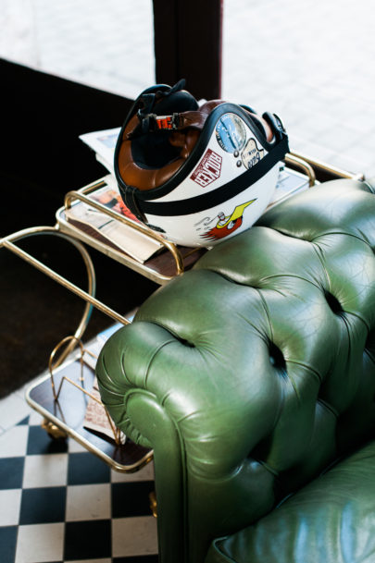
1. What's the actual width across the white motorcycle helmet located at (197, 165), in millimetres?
255 mm
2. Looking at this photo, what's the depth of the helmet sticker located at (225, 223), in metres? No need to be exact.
1.41 m
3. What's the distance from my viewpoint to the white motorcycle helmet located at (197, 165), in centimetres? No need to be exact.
134 cm
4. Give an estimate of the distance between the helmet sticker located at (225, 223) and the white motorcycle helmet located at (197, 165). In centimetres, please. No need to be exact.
12 cm
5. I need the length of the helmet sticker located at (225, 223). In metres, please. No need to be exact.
0.10 m
